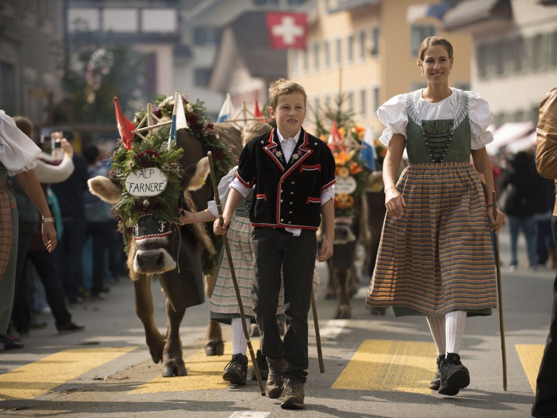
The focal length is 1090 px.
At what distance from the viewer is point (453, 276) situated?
692cm

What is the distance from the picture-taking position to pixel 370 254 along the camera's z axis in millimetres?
13909

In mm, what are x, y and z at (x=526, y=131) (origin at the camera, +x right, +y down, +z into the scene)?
(9492, -2954, 41736)

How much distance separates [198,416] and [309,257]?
124cm

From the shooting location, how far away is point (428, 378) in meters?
7.73

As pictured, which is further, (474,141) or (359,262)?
(359,262)

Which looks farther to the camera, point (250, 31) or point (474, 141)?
point (250, 31)

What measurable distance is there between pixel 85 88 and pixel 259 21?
4639 cm

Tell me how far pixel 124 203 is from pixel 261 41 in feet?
222

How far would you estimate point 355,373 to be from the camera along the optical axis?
7.97 meters

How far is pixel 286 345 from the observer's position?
22.2ft

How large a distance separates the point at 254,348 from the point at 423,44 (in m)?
3.24

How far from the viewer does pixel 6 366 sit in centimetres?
908

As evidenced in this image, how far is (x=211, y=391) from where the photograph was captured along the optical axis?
7.19 m

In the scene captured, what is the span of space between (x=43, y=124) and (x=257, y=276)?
17.7m

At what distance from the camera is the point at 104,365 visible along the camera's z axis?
8944 millimetres

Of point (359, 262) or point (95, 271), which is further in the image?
point (359, 262)

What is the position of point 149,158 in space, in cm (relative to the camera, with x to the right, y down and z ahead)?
(-92, -36, 777)

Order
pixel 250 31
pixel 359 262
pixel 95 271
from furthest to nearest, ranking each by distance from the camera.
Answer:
pixel 250 31 > pixel 359 262 > pixel 95 271

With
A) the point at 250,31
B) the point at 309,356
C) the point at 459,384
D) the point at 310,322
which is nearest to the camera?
the point at 459,384

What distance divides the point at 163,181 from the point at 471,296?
228cm

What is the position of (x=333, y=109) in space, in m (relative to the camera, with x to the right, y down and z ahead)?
(0.70, -1.28, 14.05)

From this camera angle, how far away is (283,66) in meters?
74.7
